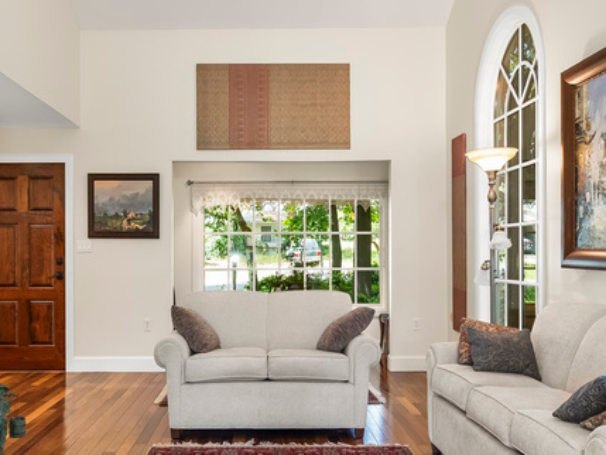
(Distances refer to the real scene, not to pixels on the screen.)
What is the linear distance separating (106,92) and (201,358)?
3323mm

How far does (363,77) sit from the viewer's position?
671cm

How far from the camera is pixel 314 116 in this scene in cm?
667

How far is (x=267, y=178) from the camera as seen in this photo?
7346 mm

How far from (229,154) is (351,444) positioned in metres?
3.33

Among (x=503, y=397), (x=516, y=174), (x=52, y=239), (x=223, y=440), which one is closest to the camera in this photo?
(x=503, y=397)

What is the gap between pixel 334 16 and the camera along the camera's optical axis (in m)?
6.56

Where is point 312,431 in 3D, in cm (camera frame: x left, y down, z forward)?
(-6, 134, 451)

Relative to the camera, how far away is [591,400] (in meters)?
2.51

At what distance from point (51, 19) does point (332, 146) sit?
269cm

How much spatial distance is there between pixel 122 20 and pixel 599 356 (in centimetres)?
511

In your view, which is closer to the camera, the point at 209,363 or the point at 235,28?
the point at 209,363

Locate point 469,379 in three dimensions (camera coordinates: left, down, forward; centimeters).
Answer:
(-82, 76, 351)

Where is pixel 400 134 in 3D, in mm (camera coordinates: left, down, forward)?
(-905, -862, 6724)

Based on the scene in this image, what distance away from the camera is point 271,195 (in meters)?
7.31

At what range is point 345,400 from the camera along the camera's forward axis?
4.32 m

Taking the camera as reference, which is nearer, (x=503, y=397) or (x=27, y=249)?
(x=503, y=397)

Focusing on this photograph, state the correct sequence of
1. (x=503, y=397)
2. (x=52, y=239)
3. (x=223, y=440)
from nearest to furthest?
(x=503, y=397)
(x=223, y=440)
(x=52, y=239)

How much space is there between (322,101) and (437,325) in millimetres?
2377

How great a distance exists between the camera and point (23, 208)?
21.4ft

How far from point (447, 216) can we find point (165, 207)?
2.63 meters

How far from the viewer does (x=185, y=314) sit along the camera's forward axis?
4521 mm

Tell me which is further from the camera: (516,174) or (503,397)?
(516,174)
